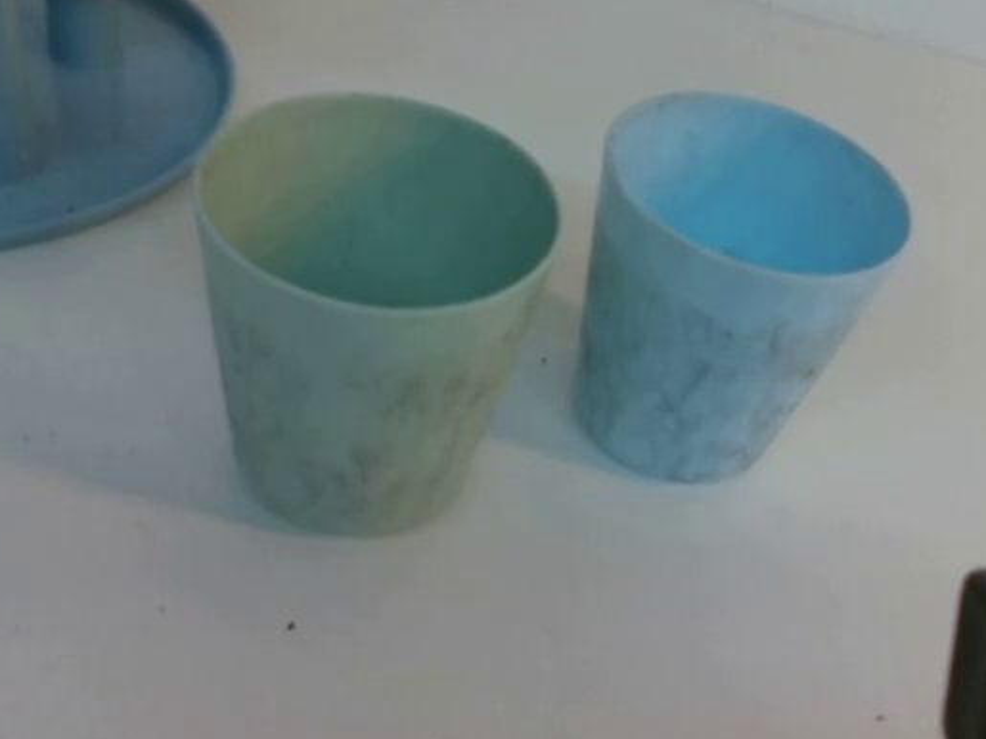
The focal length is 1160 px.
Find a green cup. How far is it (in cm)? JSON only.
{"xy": [380, 232], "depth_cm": 29.0}
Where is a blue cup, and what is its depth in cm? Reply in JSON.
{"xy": [749, 230], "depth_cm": 33.2}
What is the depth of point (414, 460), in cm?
26.8
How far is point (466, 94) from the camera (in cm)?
45.8
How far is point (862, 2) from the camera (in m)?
0.566
